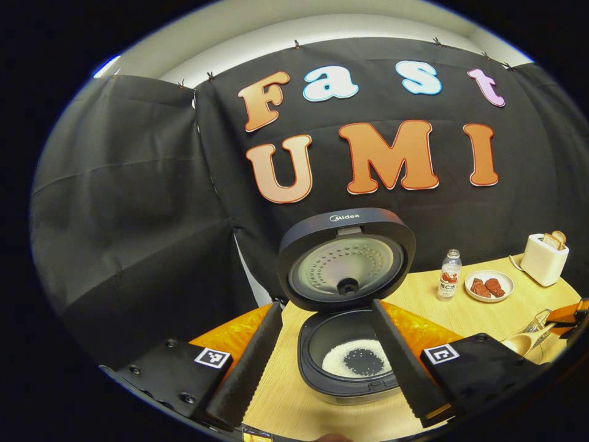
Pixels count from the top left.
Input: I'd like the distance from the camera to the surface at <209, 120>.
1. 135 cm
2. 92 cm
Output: 2. 92 cm
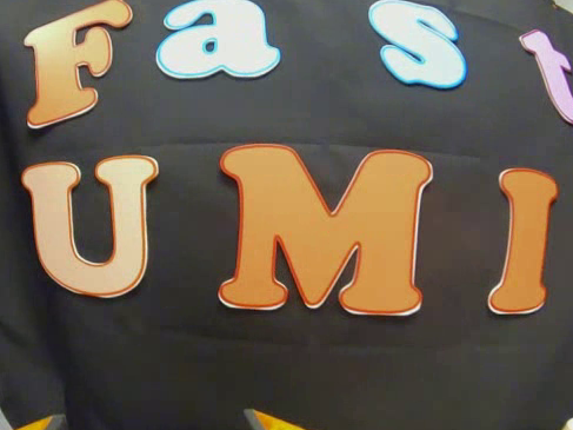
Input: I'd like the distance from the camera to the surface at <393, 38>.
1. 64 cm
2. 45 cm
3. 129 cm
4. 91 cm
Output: 1. 64 cm
